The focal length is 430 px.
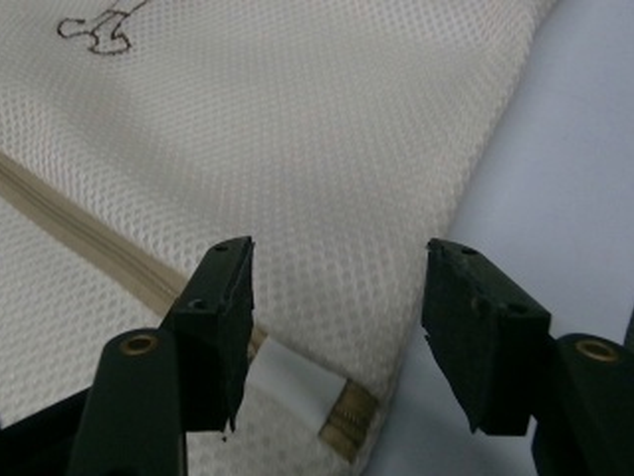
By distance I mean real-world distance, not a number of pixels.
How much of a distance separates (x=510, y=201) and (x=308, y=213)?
0.073 meters

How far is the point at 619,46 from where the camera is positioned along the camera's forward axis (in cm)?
19.0

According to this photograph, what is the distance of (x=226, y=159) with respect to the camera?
0.559 feet

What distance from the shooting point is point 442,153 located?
0.160 m

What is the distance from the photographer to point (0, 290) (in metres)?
0.146

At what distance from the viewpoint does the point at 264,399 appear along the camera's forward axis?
10.0 cm

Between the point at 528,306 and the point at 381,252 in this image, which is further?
the point at 381,252

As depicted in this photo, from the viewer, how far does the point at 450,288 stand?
8.9cm

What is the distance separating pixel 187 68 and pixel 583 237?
176mm

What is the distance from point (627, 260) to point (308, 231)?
0.347ft

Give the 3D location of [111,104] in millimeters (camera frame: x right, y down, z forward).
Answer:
(-91, -59, 186)

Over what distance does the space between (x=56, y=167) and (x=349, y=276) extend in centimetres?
12.9

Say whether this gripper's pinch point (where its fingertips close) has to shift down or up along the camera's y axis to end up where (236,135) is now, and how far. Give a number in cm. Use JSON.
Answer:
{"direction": "up", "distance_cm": 4.9}

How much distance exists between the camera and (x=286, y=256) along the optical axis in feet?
0.419

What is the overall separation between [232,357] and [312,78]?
146mm

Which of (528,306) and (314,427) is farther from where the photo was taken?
(314,427)

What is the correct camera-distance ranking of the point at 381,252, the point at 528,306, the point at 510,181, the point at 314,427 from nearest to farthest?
the point at 528,306
the point at 314,427
the point at 381,252
the point at 510,181

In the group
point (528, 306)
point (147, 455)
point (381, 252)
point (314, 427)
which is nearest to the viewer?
point (147, 455)

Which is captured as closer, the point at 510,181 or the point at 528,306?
the point at 528,306

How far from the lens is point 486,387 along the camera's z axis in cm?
7.5

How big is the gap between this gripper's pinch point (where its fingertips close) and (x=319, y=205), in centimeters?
3.8

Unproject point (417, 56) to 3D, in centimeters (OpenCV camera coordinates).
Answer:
(4.4, -8.0, 19.0)

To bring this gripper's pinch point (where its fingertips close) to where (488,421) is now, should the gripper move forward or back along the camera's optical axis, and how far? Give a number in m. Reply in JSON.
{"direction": "back", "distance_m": 0.037}

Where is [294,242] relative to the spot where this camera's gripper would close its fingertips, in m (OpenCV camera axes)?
(-0.010, -0.005, 0.020)

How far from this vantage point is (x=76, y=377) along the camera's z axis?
116 mm

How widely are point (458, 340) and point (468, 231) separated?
71mm

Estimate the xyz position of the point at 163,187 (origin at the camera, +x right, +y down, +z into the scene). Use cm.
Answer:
(-5.8, -1.9, 16.1)
